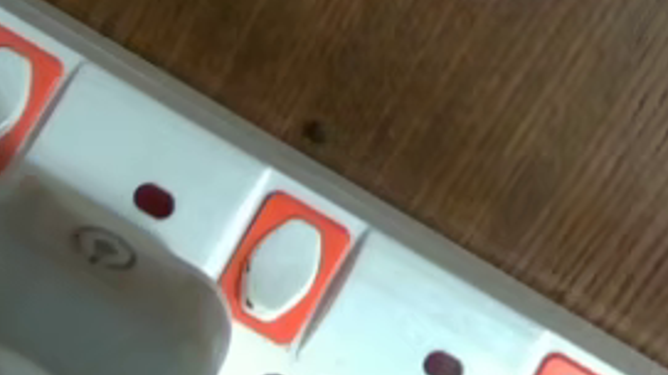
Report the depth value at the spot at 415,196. Depth: 15.4 cm.
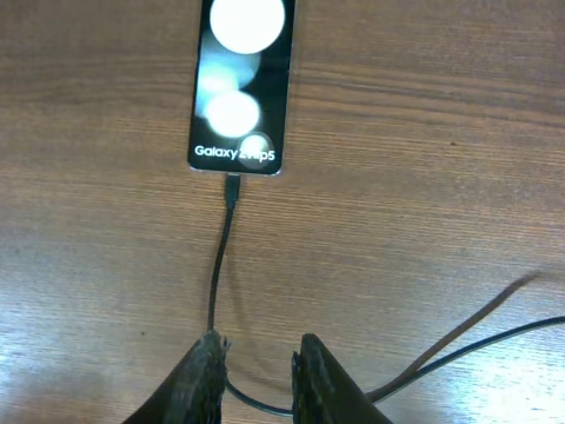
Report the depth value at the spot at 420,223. Depth: 28.5 cm.
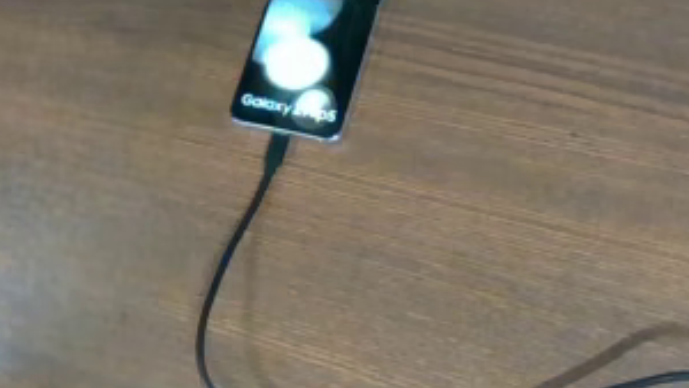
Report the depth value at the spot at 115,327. Depth: 42.4 cm.
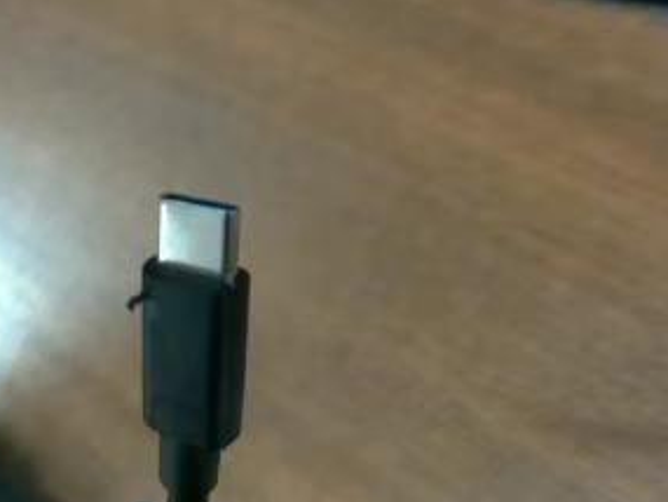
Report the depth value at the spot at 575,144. Depth: 31.0 cm.
